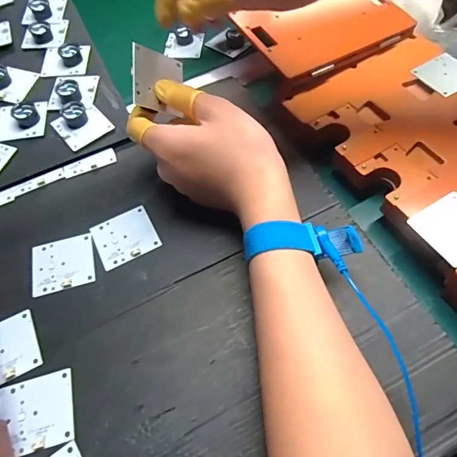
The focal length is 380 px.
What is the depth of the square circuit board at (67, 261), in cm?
29.7
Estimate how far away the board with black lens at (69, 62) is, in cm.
40.0
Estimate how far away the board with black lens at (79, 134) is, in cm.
35.5
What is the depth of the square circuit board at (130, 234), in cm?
30.8
